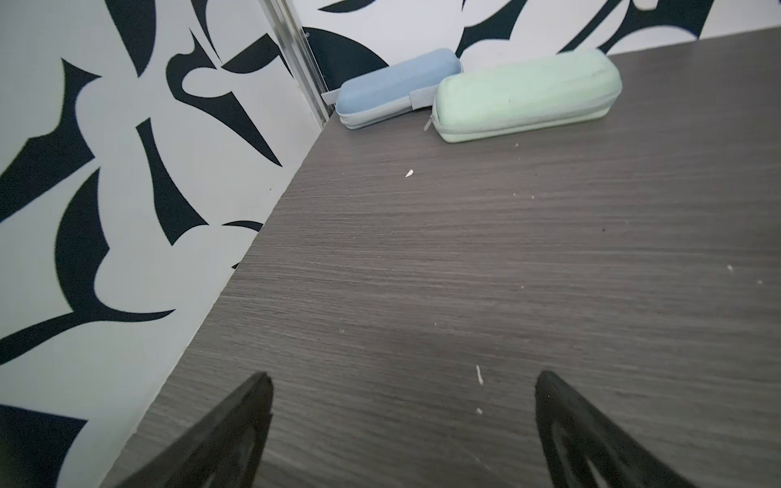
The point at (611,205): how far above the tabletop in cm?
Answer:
0.0 centimeters
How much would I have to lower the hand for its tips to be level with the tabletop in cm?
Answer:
7.2 centimeters
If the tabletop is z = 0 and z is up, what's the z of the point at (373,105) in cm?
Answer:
2.0 centimeters
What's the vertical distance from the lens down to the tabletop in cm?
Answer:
17.3 centimeters
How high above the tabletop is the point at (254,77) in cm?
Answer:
8.1 centimeters
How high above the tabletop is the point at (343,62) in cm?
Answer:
3.8 centimeters
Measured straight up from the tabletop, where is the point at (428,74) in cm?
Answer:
3.0 centimeters
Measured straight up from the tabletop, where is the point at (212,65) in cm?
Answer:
11.8 centimeters
